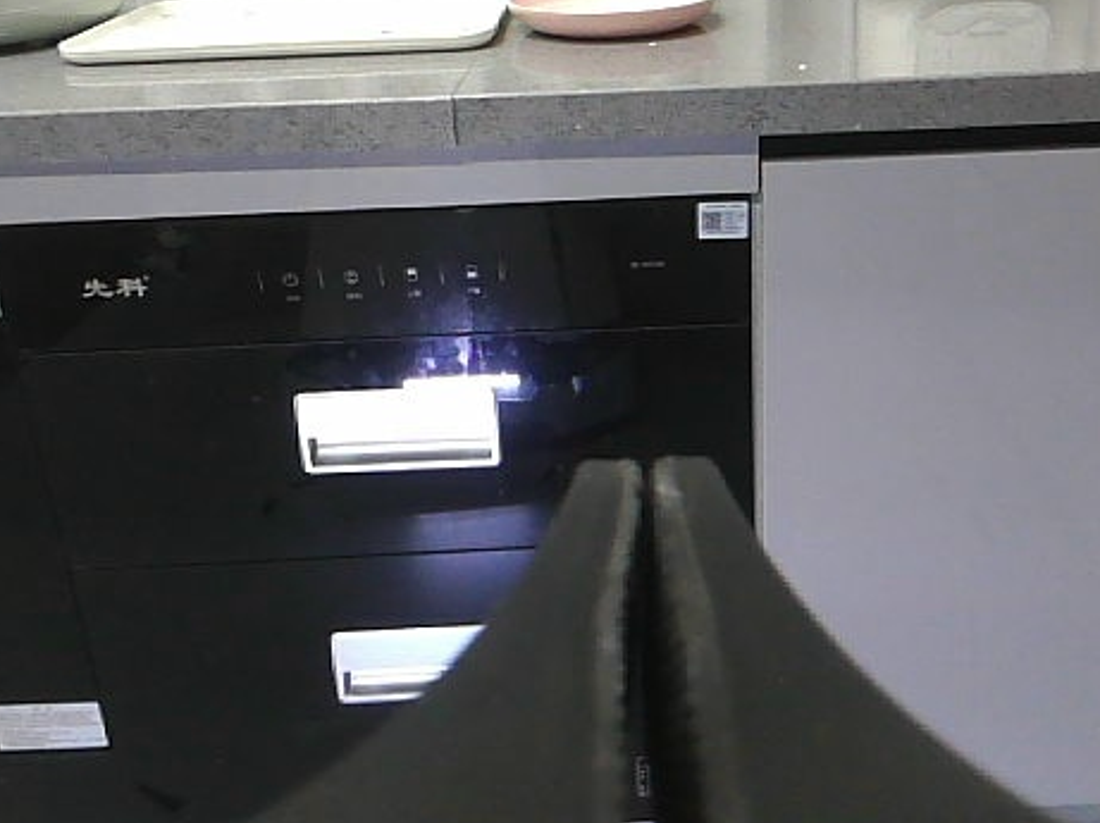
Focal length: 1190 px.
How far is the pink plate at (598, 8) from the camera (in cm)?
115.4
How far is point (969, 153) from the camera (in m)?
0.901
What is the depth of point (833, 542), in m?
1.047
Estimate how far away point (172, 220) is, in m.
0.910
